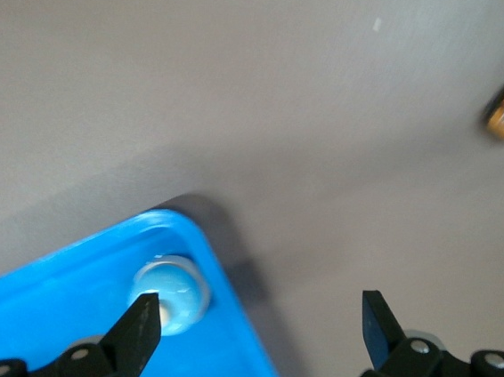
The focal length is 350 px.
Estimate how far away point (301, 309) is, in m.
0.30
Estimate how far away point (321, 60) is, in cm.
26.3
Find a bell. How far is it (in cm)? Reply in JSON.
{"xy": [170, 292], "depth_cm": 26.7}
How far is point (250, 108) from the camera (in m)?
0.27
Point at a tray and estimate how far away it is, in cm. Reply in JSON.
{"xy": [77, 288], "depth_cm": 30.5}
